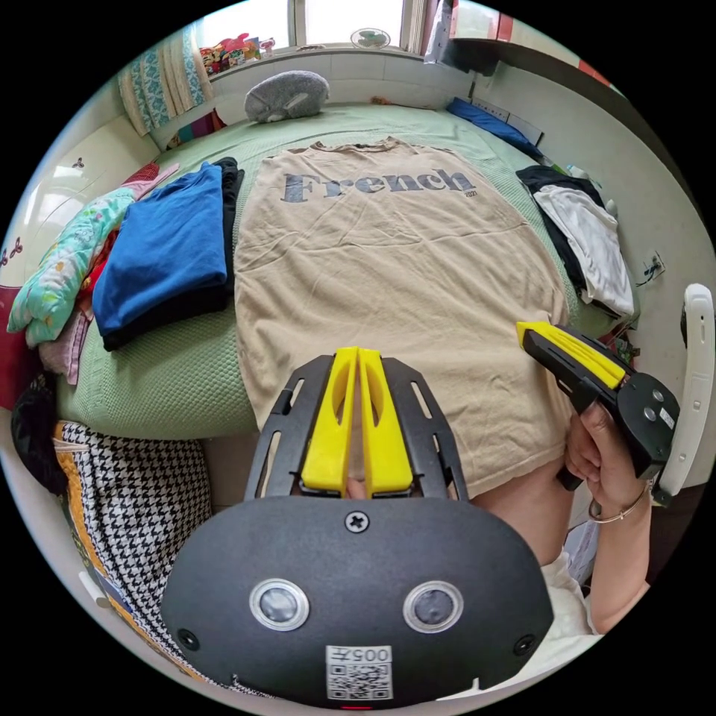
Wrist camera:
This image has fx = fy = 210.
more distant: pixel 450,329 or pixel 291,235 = pixel 291,235
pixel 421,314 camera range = 24 cm
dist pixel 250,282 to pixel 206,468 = 72 cm
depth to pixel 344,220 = 29 cm
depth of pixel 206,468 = 58 cm
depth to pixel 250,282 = 26 cm
